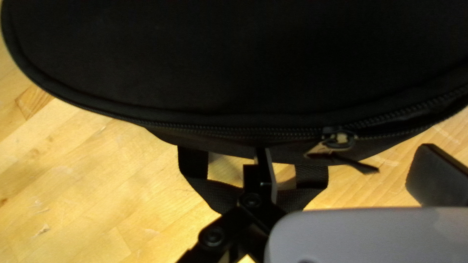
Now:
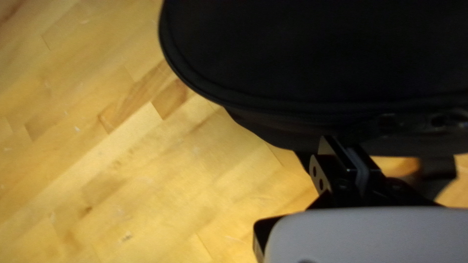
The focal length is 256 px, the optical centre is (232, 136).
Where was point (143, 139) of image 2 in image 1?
[64, 126]
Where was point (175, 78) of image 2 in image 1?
hidden
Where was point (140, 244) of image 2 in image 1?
[57, 238]
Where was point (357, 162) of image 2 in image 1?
on the gripper
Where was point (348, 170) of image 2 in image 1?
on the gripper
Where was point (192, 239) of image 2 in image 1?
[112, 232]
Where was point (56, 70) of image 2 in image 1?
out of view
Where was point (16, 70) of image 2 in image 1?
out of view
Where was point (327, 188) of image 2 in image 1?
on the gripper
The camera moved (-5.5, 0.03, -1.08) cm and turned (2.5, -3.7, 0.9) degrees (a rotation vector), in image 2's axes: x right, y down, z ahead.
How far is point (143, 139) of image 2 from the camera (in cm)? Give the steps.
In image 1: (64, 126)
Lens distortion: small
With the camera's turn undone = (64, 126) rotated by (-2.5, 3.7, -0.9) degrees = (87, 140)
Disparity in x = 87 - 143 = -56 px
Pixels from centre = 87 - 232 = -145 px
Depth = (focal length · move right - pixels from centre · move ahead) / disparity = (256 · (-5.5) - (-145) · (-1.08)) / (-56) = (-1408 - 156.6) / (-56) = -1564.6 / (-56) = 27.9 cm
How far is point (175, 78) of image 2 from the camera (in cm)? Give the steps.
In image 1: hidden, so can't triangulate
Estimated depth ≈ 27.6 cm
